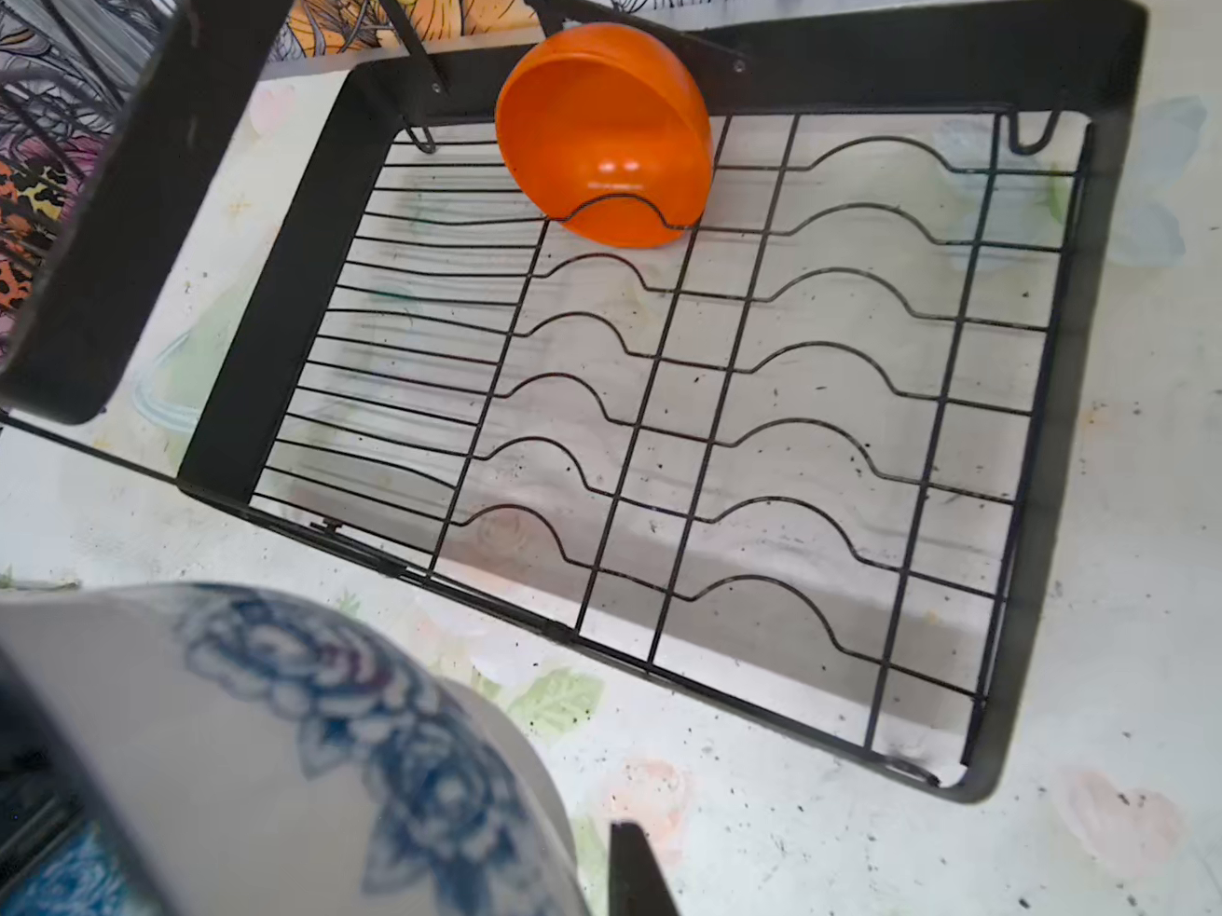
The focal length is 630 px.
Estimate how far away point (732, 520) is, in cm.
29.3
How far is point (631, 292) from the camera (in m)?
0.341
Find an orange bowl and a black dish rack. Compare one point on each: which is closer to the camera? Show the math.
Orange bowl: pixel (605, 136), depth ≈ 32.9 cm
Black dish rack: pixel (424, 295), depth ≈ 41.1 cm
Compare the depths: 32.9 < 41.1
Answer: orange bowl
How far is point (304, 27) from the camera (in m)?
0.553
